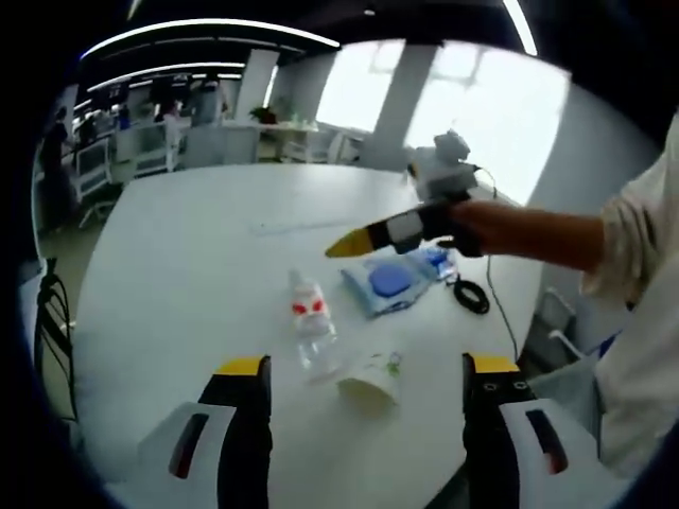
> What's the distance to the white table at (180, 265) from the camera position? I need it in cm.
32.3 cm
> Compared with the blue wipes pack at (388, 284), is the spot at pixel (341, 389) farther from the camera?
No
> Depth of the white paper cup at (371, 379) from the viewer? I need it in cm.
21.4 cm
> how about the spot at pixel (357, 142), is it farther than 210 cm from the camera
Yes
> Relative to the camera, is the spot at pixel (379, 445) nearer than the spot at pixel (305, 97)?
Yes
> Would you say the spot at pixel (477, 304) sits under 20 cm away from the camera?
No
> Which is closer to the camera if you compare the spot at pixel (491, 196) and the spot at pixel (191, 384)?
The spot at pixel (191, 384)
